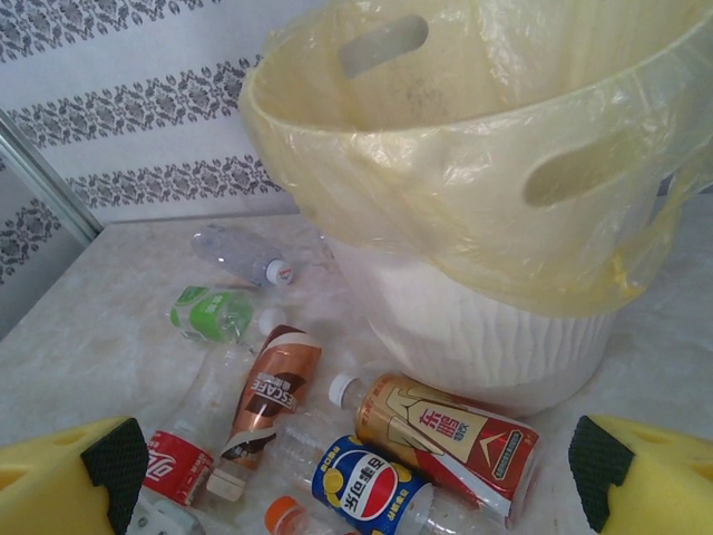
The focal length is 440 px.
Measured from the camera, the point at (x=213, y=175) is 70 centimeters away.
Between the point at (x=176, y=266) and the point at (x=243, y=106), the distance is 48 centimeters.
As the crow flies, the point at (x=60, y=441) to the gold-label bottle located at (x=446, y=429) is 29 centimeters.
Between the point at (x=237, y=487) and the point at (x=213, y=175), the distance is 49 centimeters.
